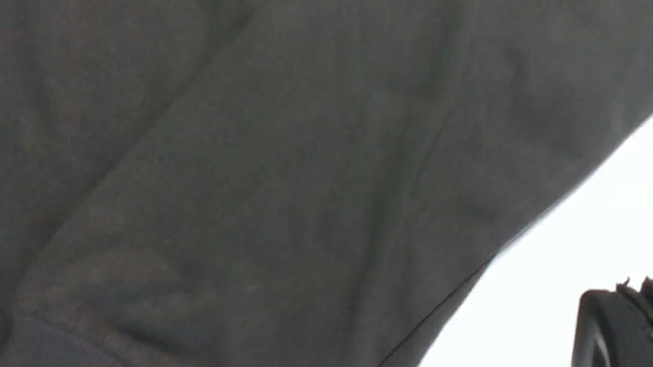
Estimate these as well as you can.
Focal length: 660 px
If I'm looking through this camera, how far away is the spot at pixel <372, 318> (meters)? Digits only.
0.269
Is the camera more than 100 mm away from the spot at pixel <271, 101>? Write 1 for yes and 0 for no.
1
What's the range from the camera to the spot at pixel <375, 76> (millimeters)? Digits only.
290
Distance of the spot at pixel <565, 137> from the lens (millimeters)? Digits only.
296
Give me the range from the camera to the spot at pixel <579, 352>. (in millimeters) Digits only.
113
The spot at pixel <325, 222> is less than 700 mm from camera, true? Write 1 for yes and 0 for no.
1
